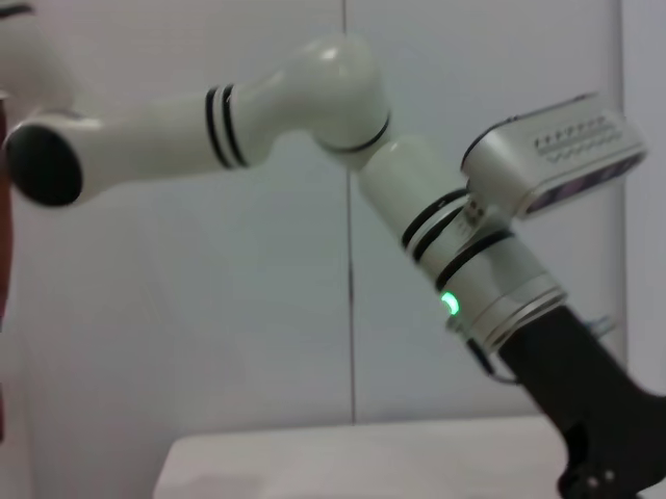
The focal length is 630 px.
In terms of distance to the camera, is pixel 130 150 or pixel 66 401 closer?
pixel 130 150

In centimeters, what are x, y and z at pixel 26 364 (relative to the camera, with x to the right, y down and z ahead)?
(-37.1, 13.4, 75.4)

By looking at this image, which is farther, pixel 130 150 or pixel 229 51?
pixel 229 51

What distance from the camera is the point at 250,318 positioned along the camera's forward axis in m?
0.778

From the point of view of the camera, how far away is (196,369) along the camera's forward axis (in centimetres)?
77.9

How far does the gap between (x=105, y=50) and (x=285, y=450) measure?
1.653ft

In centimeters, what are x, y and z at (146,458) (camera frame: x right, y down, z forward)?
(-23.8, 25.6, 78.1)

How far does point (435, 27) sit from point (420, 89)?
73 millimetres

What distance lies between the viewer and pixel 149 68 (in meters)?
0.734

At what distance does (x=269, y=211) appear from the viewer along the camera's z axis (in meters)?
0.763

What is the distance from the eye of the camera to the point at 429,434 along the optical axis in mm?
789

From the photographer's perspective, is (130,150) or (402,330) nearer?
(130,150)

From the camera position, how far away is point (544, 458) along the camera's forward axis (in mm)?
715

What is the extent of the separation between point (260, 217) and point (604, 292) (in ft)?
1.427

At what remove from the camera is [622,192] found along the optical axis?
30.35 inches

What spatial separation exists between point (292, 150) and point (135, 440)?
40.4 centimetres

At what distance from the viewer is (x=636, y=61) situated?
0.718 meters

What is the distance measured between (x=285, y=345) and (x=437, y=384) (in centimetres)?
20.4

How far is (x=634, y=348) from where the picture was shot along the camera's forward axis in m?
0.766

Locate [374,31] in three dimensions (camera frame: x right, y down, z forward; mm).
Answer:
(40, -255, 736)

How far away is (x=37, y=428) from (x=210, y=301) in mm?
254
